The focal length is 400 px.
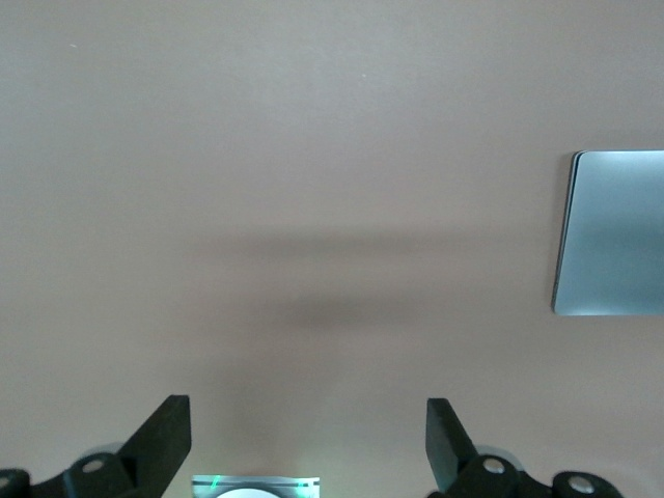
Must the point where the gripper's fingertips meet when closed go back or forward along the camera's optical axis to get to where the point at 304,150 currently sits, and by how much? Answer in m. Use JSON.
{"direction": "forward", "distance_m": 0.312}

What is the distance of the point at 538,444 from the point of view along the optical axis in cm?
58.3

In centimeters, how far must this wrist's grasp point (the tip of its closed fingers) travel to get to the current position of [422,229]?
36.9

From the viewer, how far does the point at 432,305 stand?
20.78 inches

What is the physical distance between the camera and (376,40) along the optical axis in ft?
1.457

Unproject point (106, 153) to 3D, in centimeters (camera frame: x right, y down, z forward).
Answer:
(-27.5, -12.1, 48.0)

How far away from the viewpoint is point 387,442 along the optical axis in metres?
0.585

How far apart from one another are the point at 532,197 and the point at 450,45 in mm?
204

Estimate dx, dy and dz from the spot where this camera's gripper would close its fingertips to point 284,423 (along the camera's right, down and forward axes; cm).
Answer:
(-6.2, 18.4, 41.5)

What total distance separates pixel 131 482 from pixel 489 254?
18.94 inches

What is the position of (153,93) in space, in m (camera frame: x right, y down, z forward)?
(-0.211, -0.185, 0.461)

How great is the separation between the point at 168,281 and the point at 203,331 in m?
0.081

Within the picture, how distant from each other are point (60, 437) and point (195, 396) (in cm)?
22.0

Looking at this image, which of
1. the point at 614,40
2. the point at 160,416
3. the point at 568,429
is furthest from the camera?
the point at 568,429

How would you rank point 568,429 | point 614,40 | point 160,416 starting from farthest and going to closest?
point 568,429
point 614,40
point 160,416

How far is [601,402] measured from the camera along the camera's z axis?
1.851 feet

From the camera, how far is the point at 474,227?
1.639 ft

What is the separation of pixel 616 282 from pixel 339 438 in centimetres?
43.0

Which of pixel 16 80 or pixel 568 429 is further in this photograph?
pixel 568 429

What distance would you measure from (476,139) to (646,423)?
1.582ft

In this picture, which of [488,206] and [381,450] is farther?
[381,450]

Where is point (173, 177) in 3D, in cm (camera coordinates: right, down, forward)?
(-19.6, -9.2, 48.7)

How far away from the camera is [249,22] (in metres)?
0.440

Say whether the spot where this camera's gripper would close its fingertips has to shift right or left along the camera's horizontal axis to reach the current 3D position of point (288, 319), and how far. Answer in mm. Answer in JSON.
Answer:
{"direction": "left", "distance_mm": 51}

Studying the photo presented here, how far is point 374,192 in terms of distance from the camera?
1.604 ft

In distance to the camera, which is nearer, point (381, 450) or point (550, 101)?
point (550, 101)

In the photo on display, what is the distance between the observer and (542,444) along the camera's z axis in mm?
583
